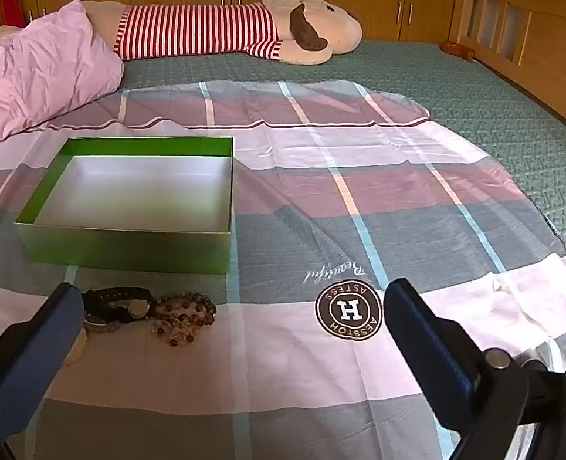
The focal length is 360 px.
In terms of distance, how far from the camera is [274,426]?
312 millimetres

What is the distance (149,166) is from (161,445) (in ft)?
1.37

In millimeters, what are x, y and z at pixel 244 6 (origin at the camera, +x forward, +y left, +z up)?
(1046, 111, 746)

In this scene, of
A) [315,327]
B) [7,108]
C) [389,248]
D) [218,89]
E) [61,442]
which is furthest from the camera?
[218,89]

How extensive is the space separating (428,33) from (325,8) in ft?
2.24

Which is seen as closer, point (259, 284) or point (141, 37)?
point (259, 284)

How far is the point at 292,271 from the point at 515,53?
135.1cm

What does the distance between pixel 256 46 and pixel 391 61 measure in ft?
1.61

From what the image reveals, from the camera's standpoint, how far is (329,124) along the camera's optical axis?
0.74 metres

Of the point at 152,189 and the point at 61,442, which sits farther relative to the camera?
the point at 152,189

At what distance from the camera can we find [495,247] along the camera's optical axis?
0.50 meters

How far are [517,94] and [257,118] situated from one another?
105.1 centimetres

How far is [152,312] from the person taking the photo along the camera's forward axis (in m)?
0.39

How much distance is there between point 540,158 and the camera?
2.441ft

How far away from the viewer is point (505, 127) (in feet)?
2.81

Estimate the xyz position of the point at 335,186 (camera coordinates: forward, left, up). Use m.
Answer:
(0.585, -0.087, 0.069)

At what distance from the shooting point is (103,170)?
21.17 inches

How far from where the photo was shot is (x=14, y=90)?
57.5 cm

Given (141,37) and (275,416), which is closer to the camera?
(275,416)

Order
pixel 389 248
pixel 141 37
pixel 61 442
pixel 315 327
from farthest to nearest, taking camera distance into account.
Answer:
pixel 141 37 → pixel 389 248 → pixel 315 327 → pixel 61 442

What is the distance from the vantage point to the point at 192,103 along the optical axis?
764 millimetres

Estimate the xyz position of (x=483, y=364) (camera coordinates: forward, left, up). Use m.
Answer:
(0.075, -0.050, -0.034)
